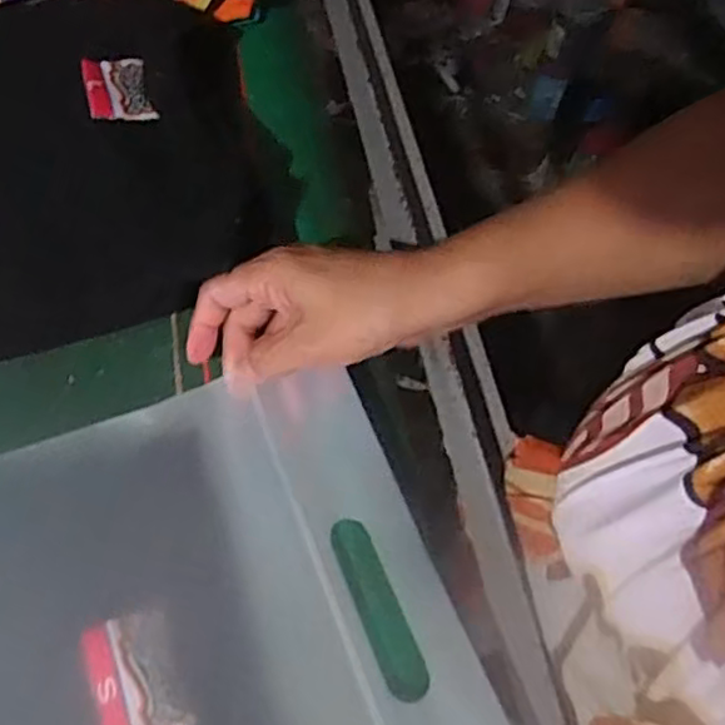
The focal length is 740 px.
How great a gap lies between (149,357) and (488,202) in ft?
4.621

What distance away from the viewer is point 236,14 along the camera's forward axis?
520mm

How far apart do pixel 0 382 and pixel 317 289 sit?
19.3cm

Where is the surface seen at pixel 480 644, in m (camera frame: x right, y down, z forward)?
(0.046, 0.120, 0.382)

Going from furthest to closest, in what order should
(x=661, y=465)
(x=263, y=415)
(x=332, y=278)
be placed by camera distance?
1. (x=263, y=415)
2. (x=332, y=278)
3. (x=661, y=465)

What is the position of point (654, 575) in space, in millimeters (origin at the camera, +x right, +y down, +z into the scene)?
(94, 67, 299)

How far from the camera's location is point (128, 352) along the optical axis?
414 mm

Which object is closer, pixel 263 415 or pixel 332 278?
pixel 332 278

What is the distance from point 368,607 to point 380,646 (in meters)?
0.016

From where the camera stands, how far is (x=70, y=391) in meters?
0.406

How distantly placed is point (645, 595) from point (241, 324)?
20.8 cm

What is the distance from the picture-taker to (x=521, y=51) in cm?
181.1

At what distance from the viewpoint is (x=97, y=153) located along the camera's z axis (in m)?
0.443

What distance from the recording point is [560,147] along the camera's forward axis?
1.664m

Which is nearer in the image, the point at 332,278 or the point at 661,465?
the point at 661,465

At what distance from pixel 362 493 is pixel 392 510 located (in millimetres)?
16

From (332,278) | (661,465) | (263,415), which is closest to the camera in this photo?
(661,465)

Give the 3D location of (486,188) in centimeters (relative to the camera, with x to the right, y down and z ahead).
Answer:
(26.6, -40.0, 170.9)

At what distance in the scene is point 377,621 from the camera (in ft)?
1.248

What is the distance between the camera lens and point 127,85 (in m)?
0.389

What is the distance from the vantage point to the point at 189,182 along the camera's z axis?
46.3 centimetres

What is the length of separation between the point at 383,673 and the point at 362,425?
110 mm

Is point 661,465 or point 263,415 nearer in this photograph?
point 661,465
